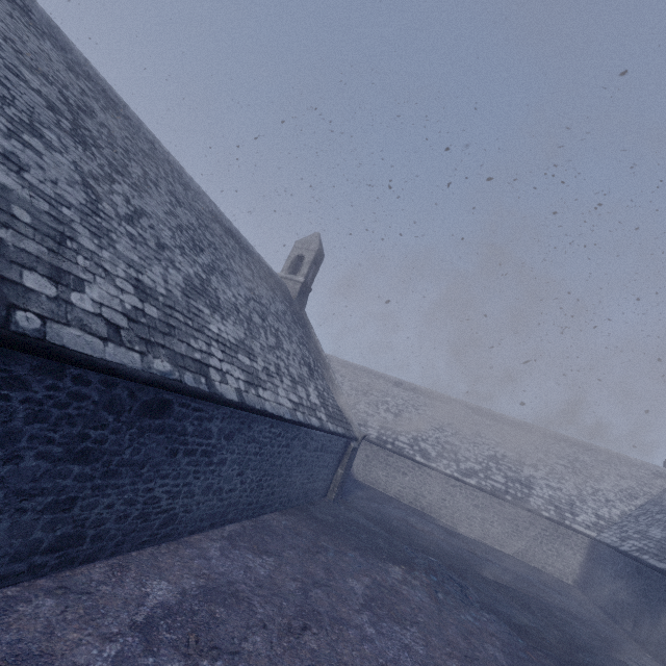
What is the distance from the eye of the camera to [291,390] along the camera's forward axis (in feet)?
34.5

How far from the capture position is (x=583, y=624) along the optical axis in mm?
12211

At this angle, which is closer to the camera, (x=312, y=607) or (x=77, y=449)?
(x=77, y=449)

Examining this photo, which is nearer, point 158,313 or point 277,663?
point 277,663

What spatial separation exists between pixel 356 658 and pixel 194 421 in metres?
4.71

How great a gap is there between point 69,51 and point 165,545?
37.1ft

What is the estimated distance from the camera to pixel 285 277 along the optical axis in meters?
19.3

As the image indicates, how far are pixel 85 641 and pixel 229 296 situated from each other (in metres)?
7.27

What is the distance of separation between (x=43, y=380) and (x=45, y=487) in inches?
56.7

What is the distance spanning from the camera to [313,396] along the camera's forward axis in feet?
41.3

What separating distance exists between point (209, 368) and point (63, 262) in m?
2.89

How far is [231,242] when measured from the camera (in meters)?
12.7

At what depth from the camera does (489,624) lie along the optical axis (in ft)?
28.8

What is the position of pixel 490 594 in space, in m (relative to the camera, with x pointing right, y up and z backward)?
(5.31, -8.82, -11.22)

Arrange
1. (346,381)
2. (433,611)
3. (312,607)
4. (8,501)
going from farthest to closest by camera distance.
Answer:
(346,381) → (433,611) → (312,607) → (8,501)

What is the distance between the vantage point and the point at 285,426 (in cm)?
949

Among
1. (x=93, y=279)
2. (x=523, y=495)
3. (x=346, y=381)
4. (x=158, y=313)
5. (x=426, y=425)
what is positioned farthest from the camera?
(x=346, y=381)

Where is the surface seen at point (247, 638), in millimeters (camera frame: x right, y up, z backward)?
(-1243, -4421, -4820)

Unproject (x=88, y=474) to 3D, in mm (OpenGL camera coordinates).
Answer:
(-3352, -1937, -4574)

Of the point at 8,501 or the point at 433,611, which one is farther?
the point at 433,611

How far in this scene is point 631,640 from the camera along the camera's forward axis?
42.0ft

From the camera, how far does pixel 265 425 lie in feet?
27.8

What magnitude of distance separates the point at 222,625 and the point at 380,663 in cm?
274
